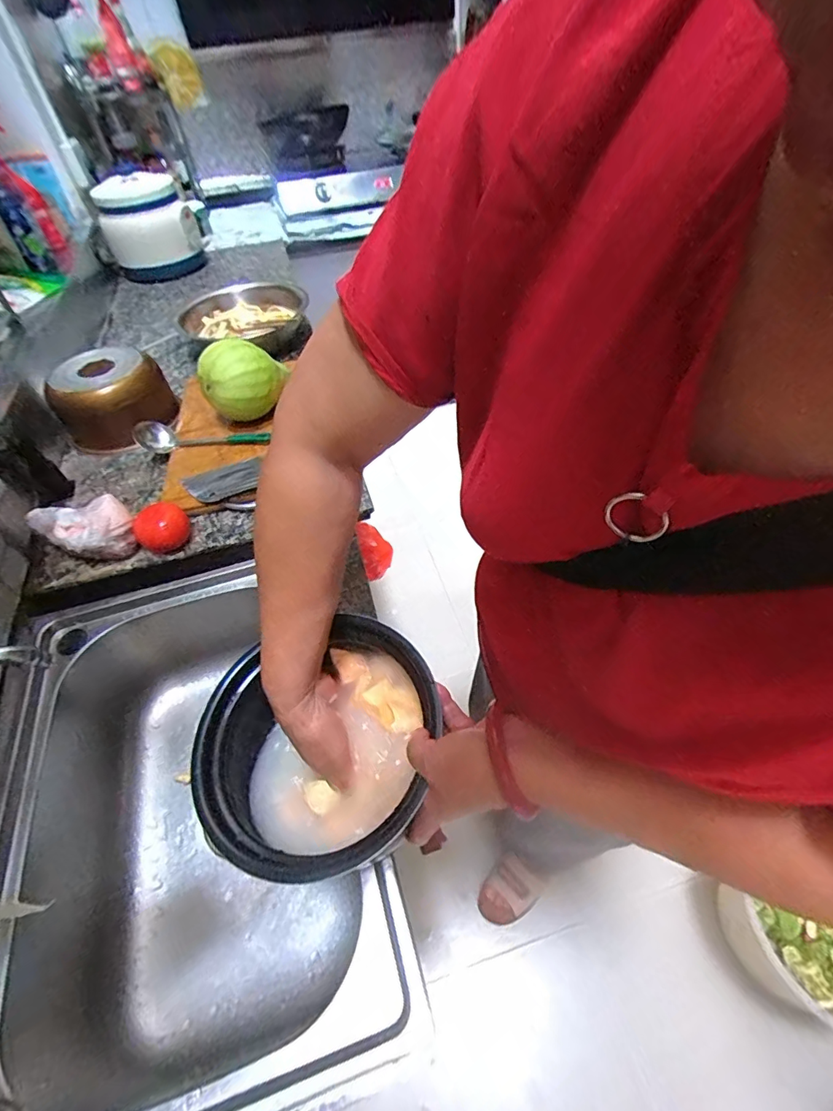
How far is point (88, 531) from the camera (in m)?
0.610
